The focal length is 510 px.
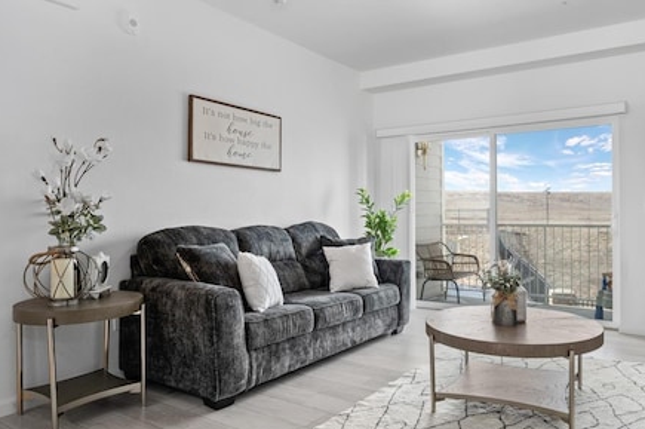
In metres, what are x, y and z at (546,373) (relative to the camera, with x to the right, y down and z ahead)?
(1.30, 0.92, 2.84)

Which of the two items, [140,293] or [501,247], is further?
[501,247]

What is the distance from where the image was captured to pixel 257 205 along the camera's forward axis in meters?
4.34

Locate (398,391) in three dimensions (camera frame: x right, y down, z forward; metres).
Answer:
(0.44, 1.02, 2.92)

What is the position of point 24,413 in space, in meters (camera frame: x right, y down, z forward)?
(-1.56, 1.05, 2.88)

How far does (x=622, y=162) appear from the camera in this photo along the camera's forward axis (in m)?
4.19

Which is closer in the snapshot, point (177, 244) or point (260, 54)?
point (177, 244)

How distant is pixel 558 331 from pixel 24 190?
2.93 metres

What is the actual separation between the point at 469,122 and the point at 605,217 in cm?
158

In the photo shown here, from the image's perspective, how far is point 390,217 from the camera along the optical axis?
546 cm

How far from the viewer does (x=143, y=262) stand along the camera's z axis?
3.38m

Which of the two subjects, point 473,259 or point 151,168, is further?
point 473,259

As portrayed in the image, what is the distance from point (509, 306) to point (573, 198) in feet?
8.04

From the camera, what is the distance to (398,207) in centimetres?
541

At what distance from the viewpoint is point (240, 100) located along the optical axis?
4227mm

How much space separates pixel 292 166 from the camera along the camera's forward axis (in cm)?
470

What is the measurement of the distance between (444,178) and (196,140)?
273 centimetres

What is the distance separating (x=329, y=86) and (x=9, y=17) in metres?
2.87

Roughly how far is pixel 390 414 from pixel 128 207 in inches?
82.2

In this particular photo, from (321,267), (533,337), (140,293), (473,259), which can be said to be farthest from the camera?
(473,259)

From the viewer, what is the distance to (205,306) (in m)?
2.78

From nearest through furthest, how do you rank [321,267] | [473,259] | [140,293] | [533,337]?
[533,337] < [140,293] < [321,267] < [473,259]

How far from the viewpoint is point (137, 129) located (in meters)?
3.50
